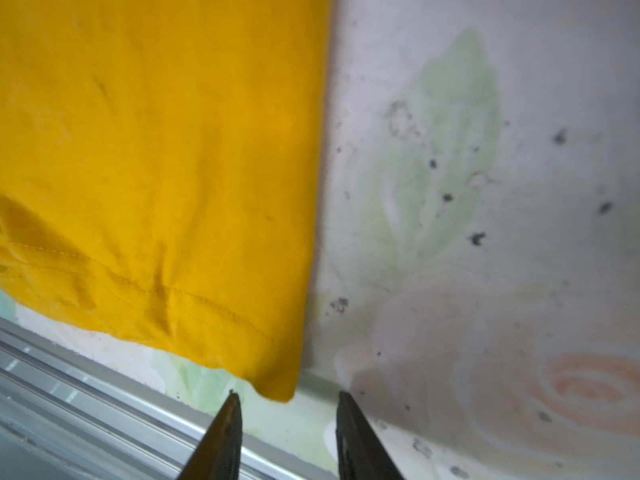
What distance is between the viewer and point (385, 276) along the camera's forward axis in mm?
80

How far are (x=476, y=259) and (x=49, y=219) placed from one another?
0.148 m

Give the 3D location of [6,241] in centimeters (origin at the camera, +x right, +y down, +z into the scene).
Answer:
(-13.0, 0.0, 9.7)

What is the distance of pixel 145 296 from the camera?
0.094m

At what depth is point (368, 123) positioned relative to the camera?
0.068 metres

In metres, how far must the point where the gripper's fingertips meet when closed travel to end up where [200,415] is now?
0.063

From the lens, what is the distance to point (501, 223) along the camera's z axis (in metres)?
0.070

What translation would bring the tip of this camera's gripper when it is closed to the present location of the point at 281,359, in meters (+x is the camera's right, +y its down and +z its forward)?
(-0.001, -0.017, -0.003)

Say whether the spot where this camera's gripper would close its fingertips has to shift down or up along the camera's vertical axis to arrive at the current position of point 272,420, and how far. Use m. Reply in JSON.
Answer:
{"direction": "down", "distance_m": 0.018}

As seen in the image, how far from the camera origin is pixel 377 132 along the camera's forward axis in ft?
0.224

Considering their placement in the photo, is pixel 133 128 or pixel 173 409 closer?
pixel 133 128

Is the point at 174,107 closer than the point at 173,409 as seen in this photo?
Yes

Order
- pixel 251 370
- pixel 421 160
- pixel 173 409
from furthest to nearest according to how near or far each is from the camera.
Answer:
pixel 173 409
pixel 251 370
pixel 421 160

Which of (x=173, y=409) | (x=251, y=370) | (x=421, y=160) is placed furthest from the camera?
(x=173, y=409)

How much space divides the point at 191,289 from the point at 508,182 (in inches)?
3.71

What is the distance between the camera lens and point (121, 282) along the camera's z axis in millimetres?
95

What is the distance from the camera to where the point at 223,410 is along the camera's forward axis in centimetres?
7.6

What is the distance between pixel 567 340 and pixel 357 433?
0.193ft

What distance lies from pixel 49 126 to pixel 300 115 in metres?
0.087

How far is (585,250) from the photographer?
0.069 meters

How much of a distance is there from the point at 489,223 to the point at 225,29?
0.076 metres

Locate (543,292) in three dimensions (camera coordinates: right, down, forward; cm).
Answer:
(5.5, 1.2, 7.3)

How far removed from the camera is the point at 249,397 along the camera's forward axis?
0.360 feet

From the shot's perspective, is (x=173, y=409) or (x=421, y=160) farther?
(x=173, y=409)

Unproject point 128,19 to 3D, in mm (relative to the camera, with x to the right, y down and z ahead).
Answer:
(-49, -53, 66)

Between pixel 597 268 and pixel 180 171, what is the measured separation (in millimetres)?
108

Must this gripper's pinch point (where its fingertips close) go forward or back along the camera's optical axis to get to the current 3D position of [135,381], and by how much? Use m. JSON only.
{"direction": "forward", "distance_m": 0.035}
